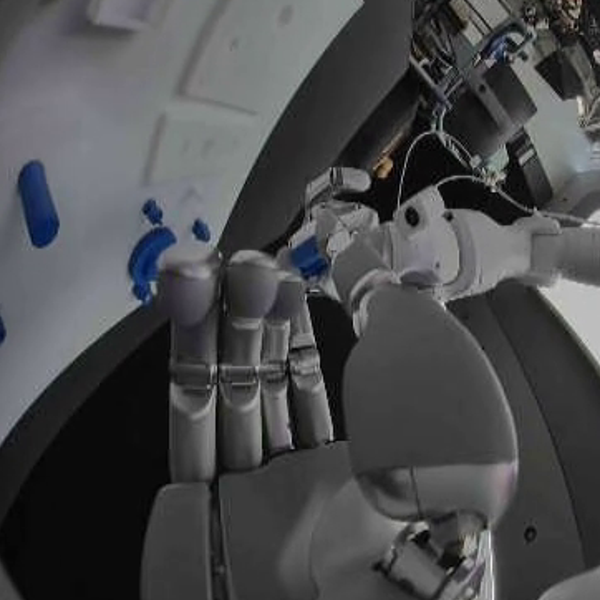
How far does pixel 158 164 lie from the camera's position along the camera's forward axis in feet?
0.497

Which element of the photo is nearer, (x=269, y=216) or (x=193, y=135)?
(x=193, y=135)

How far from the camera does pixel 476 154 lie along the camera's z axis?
32.97 inches

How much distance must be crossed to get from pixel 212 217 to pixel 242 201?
7.0 cm

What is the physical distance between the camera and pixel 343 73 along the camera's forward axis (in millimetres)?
282

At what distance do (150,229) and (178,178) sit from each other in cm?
5.5

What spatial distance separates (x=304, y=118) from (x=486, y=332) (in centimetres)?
238.4

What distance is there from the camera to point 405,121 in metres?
1.137

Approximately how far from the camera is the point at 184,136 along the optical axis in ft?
0.512

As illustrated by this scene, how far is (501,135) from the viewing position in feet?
2.259

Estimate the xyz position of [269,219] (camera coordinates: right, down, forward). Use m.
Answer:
(-0.079, -0.161, 0.551)

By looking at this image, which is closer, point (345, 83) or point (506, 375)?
point (345, 83)

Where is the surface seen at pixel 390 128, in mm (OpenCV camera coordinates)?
(509, -834, 1122)

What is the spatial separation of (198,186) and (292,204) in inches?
16.99

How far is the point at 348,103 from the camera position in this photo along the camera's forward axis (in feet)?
1.269

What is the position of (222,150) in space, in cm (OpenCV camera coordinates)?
(-8.4, -12.6, 21.2)

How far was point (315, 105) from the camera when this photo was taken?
30.4cm

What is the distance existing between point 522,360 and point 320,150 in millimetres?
1990

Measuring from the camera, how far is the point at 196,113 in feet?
0.492

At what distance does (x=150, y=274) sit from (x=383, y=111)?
1.373 meters

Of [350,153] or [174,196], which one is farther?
[350,153]

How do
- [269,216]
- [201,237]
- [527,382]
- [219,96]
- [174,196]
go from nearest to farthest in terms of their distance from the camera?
[219,96], [174,196], [201,237], [269,216], [527,382]

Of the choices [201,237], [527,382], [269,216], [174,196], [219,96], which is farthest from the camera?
[527,382]
